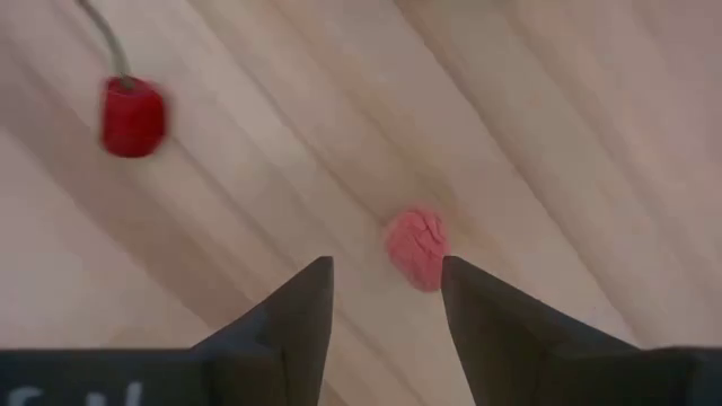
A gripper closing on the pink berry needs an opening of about 24 mm.
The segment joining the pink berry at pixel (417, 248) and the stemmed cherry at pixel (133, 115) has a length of 115 mm.
